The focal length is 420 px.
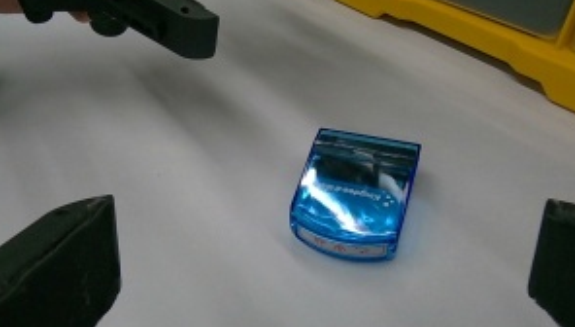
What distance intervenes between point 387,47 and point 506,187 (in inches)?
5.44

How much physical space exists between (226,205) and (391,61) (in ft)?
0.508

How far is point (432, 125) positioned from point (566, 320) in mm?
171

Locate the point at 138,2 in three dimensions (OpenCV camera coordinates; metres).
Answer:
(-0.055, -0.060, 0.158)

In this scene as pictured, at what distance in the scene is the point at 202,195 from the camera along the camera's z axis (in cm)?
21.5

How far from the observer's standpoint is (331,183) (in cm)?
18.6

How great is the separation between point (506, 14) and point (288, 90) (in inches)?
5.39

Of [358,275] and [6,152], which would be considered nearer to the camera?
[358,275]

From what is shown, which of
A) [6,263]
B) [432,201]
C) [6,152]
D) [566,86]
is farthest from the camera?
[6,152]

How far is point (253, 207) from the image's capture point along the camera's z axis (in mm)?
207

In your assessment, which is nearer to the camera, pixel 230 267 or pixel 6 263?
pixel 6 263

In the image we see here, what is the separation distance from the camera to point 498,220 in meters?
0.189

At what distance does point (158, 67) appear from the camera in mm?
309

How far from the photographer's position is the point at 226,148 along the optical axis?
23.8 cm

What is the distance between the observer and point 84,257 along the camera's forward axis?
0.244 ft

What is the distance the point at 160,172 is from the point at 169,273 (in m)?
0.066

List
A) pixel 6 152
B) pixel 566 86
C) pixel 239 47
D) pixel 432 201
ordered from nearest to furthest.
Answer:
pixel 432 201
pixel 566 86
pixel 6 152
pixel 239 47

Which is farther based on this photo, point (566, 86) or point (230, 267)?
point (566, 86)

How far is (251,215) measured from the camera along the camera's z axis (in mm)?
203

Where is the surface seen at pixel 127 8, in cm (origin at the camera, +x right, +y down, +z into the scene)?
(-6.0, -5.7, 15.7)

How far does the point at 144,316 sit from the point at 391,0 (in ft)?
0.858

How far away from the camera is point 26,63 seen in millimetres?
330

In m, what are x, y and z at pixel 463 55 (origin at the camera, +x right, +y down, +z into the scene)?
(0.116, -0.071, 0.283)
